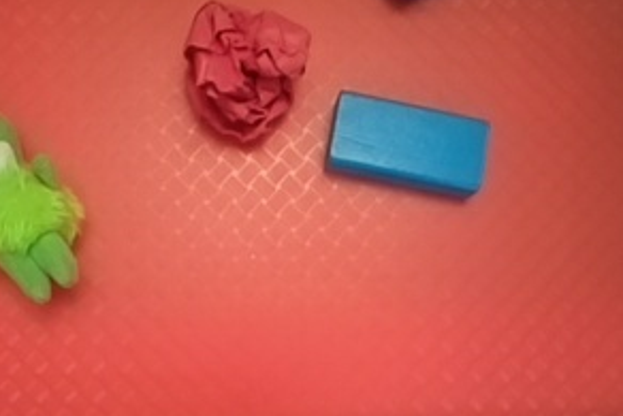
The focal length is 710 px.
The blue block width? 0.032 m
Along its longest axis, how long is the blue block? 0.066 m
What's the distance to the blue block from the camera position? 0.285 m
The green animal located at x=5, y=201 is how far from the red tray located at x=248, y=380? 0.118 m
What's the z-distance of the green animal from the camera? 0.254 m
